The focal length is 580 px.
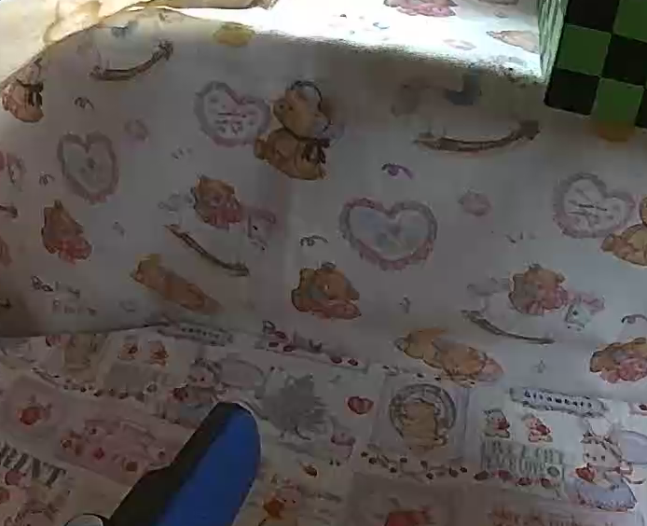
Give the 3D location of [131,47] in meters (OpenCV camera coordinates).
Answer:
(-0.077, -0.079, 0.200)

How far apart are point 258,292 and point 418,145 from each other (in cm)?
10.2

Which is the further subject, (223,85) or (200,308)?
(200,308)

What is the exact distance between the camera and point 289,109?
19.6 cm

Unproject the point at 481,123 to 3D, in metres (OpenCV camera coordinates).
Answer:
(0.050, -0.046, 0.177)

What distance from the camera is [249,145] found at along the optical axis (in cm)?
21.0

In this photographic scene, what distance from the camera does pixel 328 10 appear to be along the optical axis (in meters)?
0.206

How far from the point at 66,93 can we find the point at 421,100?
148mm

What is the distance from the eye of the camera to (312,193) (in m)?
0.213

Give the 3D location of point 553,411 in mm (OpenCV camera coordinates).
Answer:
(98, 66, 229)

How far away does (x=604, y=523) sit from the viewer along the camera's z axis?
7.26 inches

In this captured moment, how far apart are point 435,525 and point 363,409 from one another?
0.062 m

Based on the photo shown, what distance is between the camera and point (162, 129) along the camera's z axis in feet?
0.700

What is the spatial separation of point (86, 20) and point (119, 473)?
0.579 feet

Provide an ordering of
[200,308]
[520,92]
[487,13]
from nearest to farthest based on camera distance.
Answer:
[520,92] < [487,13] < [200,308]

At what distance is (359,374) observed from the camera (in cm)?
25.4

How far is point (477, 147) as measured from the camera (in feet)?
0.597

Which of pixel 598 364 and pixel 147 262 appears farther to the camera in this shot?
pixel 147 262

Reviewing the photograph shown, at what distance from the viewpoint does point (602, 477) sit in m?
0.201

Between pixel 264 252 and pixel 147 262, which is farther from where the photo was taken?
pixel 147 262

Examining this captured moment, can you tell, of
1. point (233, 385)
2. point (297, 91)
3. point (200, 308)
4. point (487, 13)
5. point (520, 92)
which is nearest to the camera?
point (520, 92)

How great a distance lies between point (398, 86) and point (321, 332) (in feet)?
0.387

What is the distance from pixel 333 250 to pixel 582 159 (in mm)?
101
